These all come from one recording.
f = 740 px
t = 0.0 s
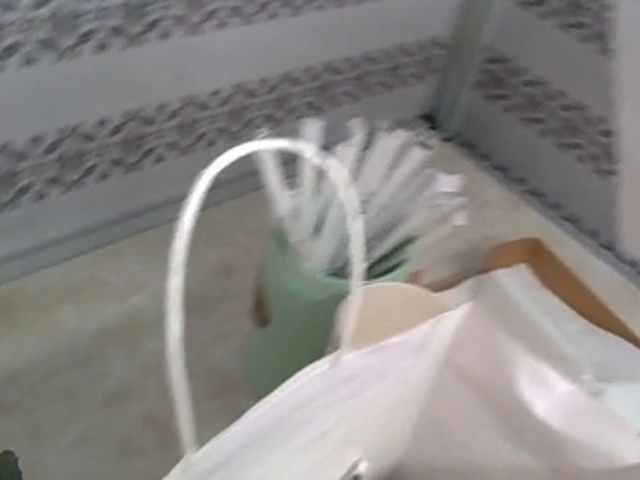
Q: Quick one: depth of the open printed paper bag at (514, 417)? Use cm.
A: 32.9 cm
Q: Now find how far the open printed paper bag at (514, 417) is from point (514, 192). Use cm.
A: 66.2 cm
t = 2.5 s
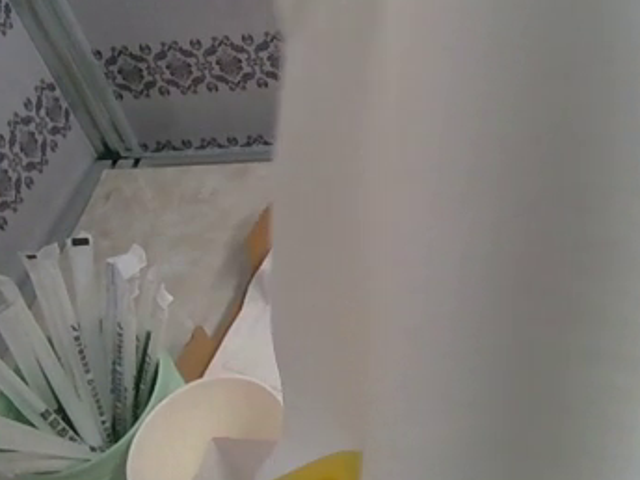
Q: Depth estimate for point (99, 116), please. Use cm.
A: 87.9 cm
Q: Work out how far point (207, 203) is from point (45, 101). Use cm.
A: 22.1 cm
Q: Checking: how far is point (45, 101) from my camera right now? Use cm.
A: 81.8 cm
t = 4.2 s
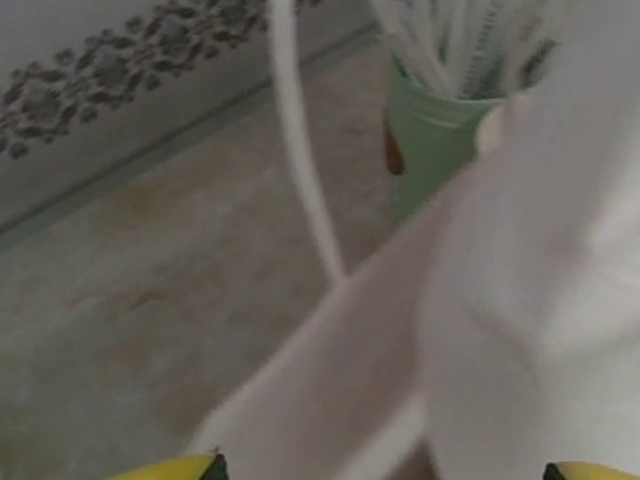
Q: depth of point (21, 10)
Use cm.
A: 52.3 cm
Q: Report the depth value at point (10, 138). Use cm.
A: 57.3 cm
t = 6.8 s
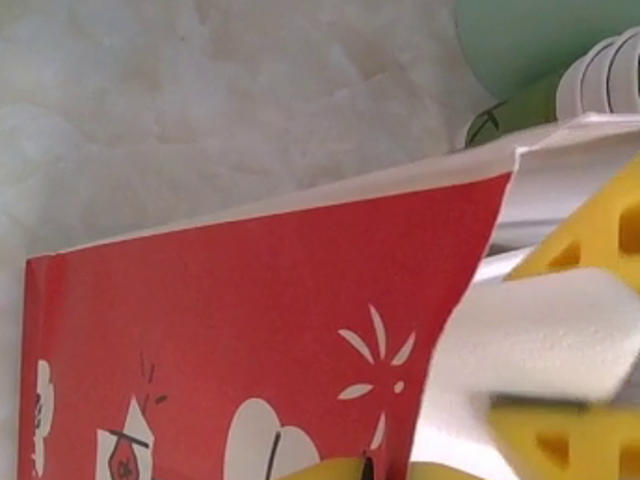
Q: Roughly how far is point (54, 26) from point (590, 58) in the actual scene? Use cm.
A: 24.5 cm
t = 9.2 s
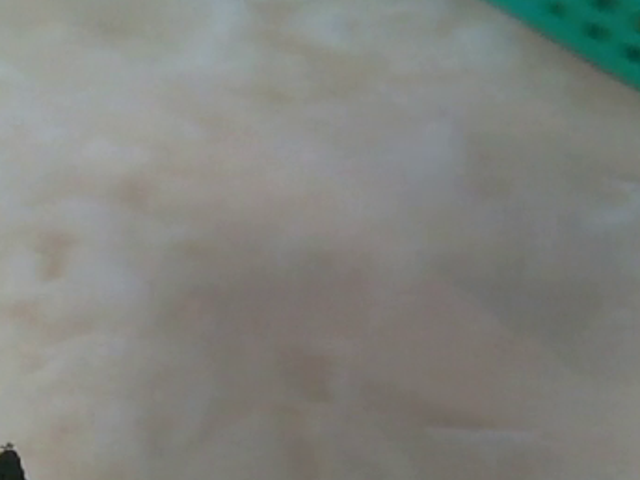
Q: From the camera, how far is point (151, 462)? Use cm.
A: 15.9 cm
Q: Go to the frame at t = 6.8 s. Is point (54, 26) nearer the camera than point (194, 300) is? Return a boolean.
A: false
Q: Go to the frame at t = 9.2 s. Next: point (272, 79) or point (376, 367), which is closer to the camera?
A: point (376, 367)
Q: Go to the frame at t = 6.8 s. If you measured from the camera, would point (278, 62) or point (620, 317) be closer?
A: point (620, 317)
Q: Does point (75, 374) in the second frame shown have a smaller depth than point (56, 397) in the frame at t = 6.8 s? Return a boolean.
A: false
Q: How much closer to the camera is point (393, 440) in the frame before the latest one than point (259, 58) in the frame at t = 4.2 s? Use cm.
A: 59.3 cm
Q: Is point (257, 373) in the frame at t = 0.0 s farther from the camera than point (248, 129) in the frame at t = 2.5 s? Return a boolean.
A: false
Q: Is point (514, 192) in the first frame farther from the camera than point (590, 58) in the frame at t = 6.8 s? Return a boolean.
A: true
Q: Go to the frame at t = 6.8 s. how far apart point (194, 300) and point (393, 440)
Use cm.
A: 7.3 cm
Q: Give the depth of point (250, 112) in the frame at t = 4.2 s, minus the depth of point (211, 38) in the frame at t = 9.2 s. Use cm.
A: 45.8 cm
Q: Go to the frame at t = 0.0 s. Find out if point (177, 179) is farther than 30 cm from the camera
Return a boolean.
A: true
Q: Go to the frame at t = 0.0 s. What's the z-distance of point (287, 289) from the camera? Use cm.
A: 50.6 cm
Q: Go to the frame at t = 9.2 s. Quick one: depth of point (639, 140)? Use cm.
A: 17.6 cm
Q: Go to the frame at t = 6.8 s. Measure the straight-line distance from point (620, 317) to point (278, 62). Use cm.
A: 30.1 cm
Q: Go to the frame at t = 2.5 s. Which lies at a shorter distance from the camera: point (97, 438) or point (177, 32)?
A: point (97, 438)
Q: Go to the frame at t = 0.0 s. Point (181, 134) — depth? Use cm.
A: 72.8 cm
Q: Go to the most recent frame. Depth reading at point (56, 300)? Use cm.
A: 17.6 cm
